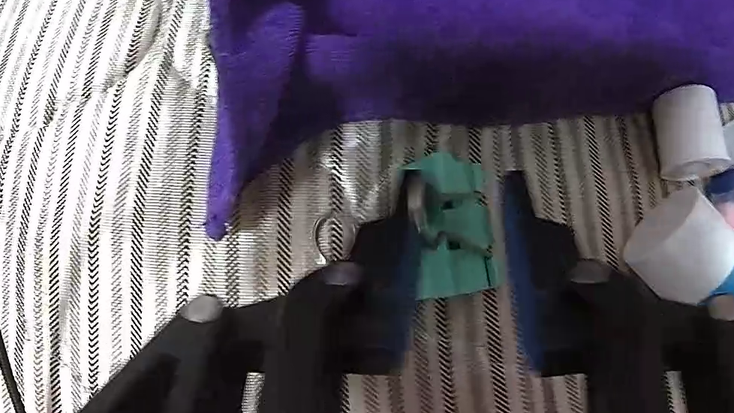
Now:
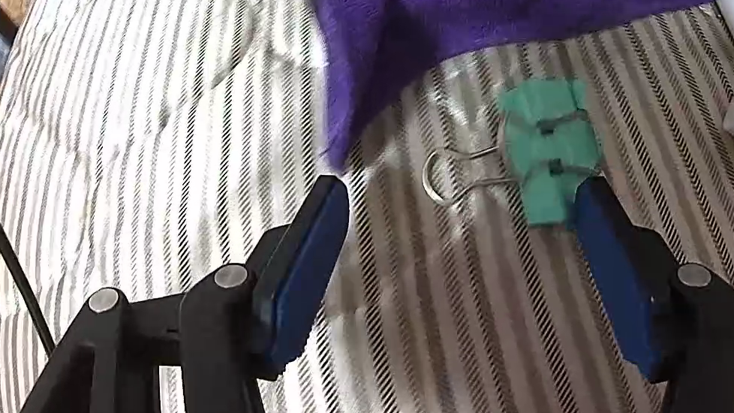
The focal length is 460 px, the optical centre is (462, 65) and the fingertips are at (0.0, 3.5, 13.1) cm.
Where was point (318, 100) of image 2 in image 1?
[206, 139]
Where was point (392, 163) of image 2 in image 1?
[272, 229]
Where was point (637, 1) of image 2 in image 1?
[567, 101]
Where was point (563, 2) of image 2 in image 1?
[487, 88]
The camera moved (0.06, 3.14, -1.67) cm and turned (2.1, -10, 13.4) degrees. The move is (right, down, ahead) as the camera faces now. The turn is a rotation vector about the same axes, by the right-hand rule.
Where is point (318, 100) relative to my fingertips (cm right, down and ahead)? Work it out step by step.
Match in image 1: (206, 139)
Lens distortion: too large to triangulate
Estimated depth ≈ 15.7 cm
Right of the camera ≈ -5.1 cm
Down from the camera ≈ 1.2 cm
From the fingertips = (right, down, depth) - fingertips = (-5.1, 1.2, 15.7) - (0.0, 3.5, 13.1) = (-5.1, -2.3, 2.6) cm
Between the fingers? no
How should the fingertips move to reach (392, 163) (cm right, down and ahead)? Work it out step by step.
Match in image 1: (272, 229)
Lens distortion: too large to triangulate
Estimated depth ≈ 14.5 cm
Right of the camera = (x - centre x) · depth / focal length = (392 - 462) · 14.5 / 460 = -2.2 cm
Down from the camera = (y - centre y) · depth / focal length = (163 - 65) · 14.5 / 460 = 3.1 cm
From the fingertips = (right, down, depth) - fingertips = (-2.2, 3.1, 14.5) - (0.0, 3.5, 13.1) = (-2.2, -0.4, 1.4) cm
Between the fingers? no
